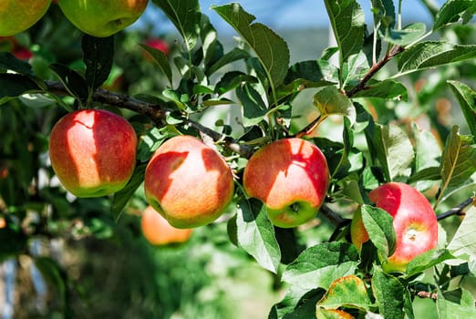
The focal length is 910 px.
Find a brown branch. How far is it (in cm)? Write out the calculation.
Position in the image: (152, 114)
Endpoints: (46, 81), (251, 149)
Span in pixels = sqrt((251 - 46)**2 + (149 - 81)**2) = 216 px
Real span ~ 19.3 cm
Distance from the camera = focal length * real span / span in pixels = 910 * 19.3 / 216 = 81.3 cm
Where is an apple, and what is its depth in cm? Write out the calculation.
Position in the image: (188, 182)
Endpoints: (161, 145), (214, 220)
Span in pixels = sqrt((214 - 161)**2 + (220 - 145)**2) = 92 px
Real span ~ 7.5 cm
Distance from the camera = focal length * real span / span in pixels = 910 * 7.5 / 92 = 74.2 cm
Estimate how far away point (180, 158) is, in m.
0.748
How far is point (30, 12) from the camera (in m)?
0.706
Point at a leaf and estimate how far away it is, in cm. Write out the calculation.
Position in the image: (259, 41)
Endpoints: (227, 5), (285, 74)
Span in pixels = sqrt((285 - 227)**2 + (74 - 5)**2) = 90 px
Real span ~ 7.4 cm
Distance from the camera = focal length * real span / span in pixels = 910 * 7.4 / 90 = 74.8 cm
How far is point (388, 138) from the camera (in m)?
0.860
